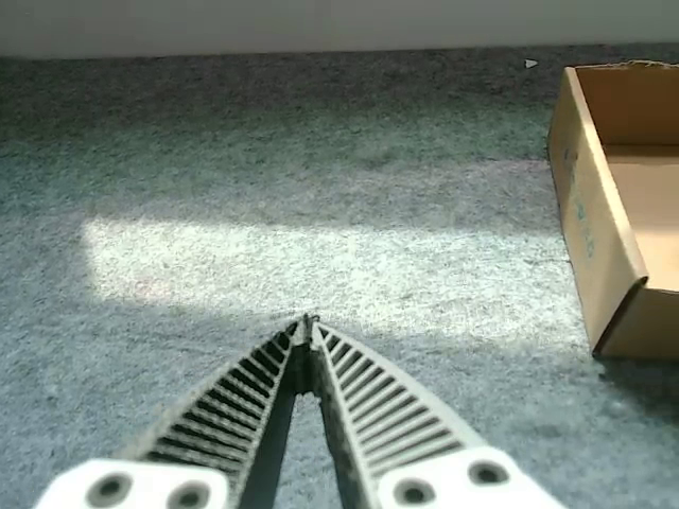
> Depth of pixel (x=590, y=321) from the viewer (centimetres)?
20.6 centimetres
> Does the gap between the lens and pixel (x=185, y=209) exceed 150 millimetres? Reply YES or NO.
YES
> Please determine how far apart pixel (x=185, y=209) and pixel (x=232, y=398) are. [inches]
8.7 inches
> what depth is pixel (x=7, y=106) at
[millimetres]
418 millimetres
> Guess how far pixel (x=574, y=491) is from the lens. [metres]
0.169 metres
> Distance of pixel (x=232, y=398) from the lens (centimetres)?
9.7 centimetres
